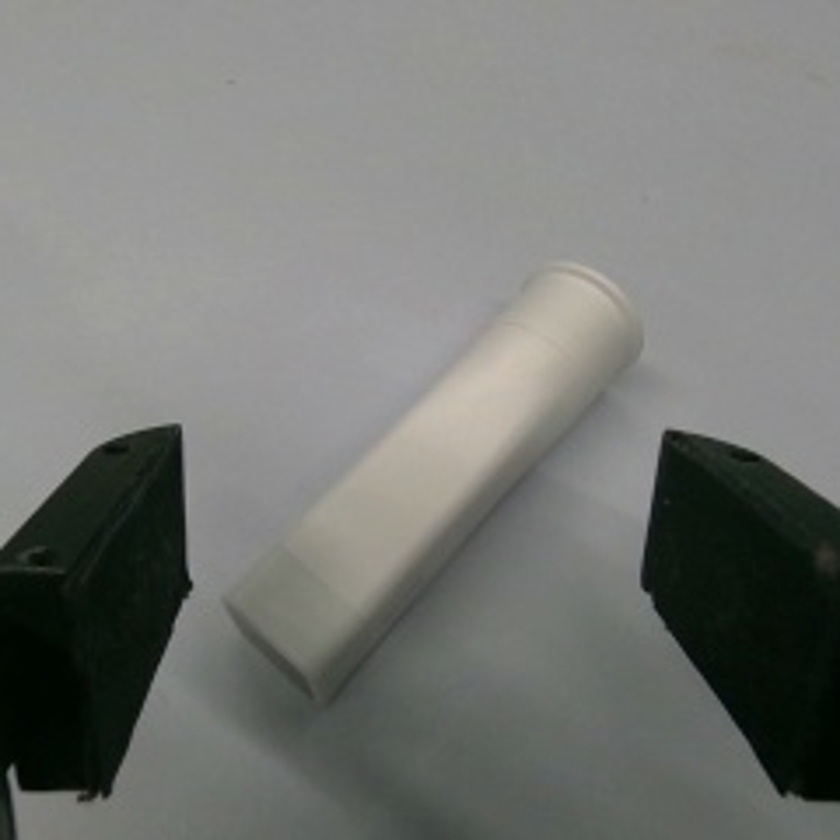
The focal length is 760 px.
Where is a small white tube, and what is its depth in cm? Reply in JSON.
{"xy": [446, 467], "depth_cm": 12.5}
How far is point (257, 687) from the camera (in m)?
0.127
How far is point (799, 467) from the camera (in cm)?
14.7
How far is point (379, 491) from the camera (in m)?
0.123
